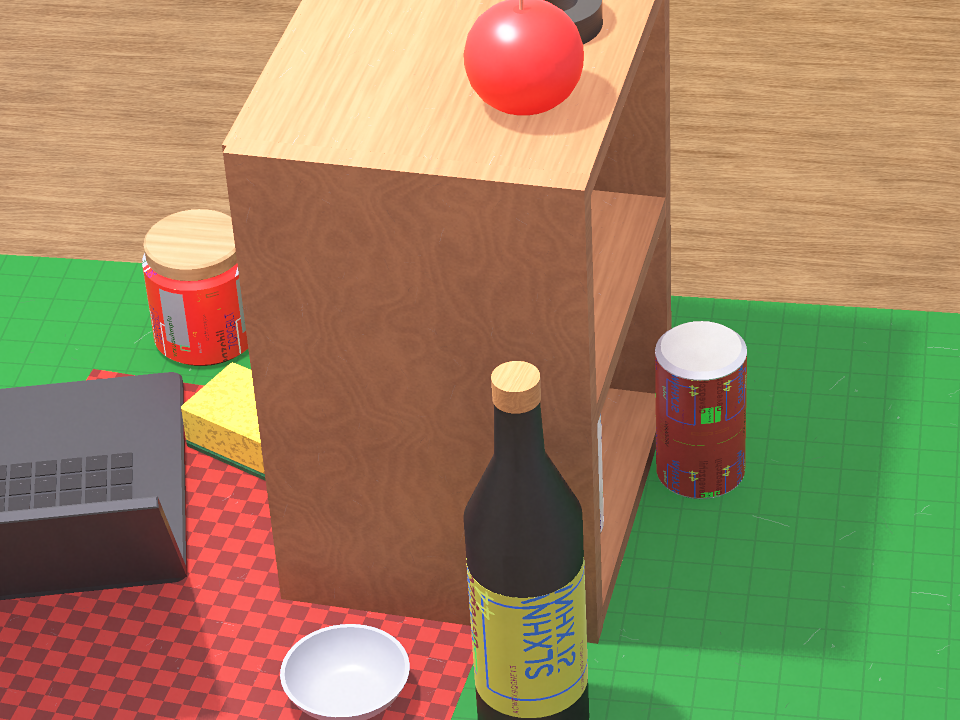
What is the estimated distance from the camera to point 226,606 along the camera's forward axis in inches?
77.41

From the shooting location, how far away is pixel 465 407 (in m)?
1.810

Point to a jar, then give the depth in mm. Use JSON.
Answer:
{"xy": [194, 288], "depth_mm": 2126}

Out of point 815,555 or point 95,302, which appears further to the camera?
point 95,302

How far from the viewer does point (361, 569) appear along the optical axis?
193.0cm

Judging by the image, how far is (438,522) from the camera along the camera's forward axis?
6.176 feet

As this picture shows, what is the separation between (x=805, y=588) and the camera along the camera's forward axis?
195.2cm

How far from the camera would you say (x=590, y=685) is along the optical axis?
1.889m

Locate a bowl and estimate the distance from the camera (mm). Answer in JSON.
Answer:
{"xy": [345, 672], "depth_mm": 1904}

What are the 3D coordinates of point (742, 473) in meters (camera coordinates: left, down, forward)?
(-0.194, 0.084, 2.035)

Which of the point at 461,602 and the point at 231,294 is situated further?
the point at 231,294

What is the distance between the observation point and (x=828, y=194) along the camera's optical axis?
391.3 cm

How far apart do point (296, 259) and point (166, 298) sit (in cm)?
39.4

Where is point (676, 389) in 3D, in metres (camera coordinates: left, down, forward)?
(-0.141, 0.021, 1.967)

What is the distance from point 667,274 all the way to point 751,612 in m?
0.264

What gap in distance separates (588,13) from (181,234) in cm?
48.4

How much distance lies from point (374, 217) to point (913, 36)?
2.631 metres

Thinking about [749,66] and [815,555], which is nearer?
[815,555]

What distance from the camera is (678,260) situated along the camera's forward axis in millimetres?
3809
